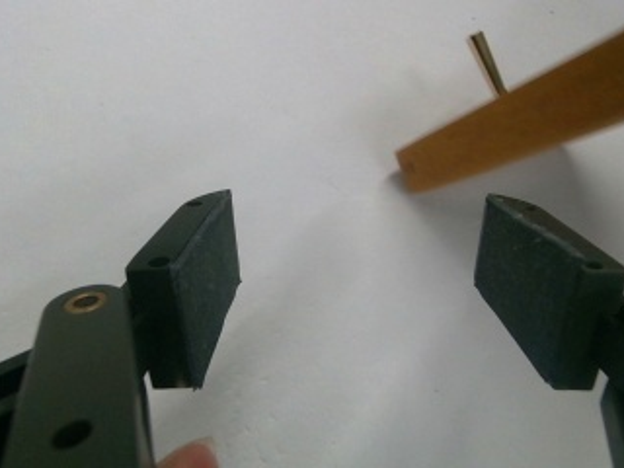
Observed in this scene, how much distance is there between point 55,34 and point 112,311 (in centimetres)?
18.5

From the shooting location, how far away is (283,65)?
0.22 metres

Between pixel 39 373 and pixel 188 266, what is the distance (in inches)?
1.09

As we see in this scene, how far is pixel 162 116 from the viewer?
182 millimetres

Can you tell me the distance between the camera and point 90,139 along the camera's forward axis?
167 mm

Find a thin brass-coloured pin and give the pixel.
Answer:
[486, 63]

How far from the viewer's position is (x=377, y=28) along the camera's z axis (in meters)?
0.26

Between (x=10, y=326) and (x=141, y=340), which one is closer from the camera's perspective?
(x=141, y=340)

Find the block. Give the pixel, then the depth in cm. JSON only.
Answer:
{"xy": [570, 96], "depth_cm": 11.2}

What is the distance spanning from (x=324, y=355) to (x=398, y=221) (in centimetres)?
6.8

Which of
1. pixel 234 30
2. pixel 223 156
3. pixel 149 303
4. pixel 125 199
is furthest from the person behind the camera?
pixel 234 30

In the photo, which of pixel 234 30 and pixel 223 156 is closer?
pixel 223 156

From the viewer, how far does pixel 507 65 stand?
0.26m

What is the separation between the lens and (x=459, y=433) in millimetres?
134

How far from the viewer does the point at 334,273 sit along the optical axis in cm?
15.7

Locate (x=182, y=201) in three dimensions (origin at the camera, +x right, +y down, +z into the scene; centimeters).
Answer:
(-4.8, -1.2, 16.0)

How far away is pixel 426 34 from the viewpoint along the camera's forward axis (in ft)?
0.86

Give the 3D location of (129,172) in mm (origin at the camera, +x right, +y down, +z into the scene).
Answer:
(-69, -23, 162)

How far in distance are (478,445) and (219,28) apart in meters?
0.22
